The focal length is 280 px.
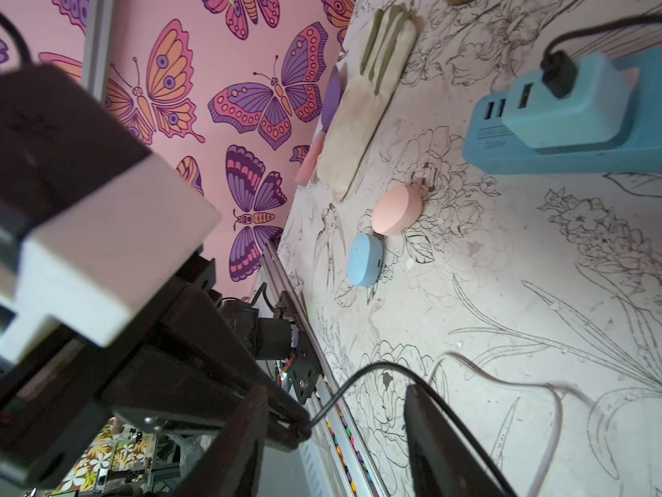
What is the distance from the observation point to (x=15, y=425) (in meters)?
0.085

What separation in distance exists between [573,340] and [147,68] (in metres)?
0.706

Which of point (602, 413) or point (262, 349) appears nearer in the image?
point (602, 413)

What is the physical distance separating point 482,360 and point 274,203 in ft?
1.968

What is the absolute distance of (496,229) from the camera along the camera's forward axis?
0.218 m

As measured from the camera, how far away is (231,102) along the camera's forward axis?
592 millimetres

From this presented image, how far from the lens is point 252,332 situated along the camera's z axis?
439 millimetres

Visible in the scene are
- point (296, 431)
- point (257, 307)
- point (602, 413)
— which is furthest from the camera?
point (257, 307)

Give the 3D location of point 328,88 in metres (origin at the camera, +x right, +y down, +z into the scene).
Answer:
(-0.004, -0.283, 0.525)

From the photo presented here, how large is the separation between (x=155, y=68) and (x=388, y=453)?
68.2 cm

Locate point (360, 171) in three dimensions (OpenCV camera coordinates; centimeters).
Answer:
(4.3, -10.5, 40.4)

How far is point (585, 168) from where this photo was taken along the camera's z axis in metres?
0.169

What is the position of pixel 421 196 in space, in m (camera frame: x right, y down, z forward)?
(0.096, -0.052, 0.293)

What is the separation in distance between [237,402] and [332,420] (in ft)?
0.942

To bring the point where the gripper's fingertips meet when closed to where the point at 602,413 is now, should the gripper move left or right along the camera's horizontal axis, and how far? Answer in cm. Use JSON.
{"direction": "right", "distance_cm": 14.6}

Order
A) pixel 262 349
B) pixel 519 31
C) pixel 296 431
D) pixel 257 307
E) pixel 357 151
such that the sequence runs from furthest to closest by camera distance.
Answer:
pixel 257 307
pixel 262 349
pixel 357 151
pixel 519 31
pixel 296 431

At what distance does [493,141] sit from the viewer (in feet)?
0.654

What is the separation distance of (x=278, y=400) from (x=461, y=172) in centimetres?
23.2

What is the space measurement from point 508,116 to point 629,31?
109 mm

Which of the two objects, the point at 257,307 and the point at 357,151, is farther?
the point at 257,307

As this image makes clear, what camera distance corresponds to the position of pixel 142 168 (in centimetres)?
6.0

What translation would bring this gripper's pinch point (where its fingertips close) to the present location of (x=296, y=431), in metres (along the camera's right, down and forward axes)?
(-0.017, 0.027, 0.030)

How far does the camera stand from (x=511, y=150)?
187mm

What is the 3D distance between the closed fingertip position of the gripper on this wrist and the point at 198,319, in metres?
0.067

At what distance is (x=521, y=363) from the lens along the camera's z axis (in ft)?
0.619

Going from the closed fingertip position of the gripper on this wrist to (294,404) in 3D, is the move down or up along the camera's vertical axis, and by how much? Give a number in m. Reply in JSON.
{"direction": "down", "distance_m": 0.018}

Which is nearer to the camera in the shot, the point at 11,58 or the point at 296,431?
the point at 296,431
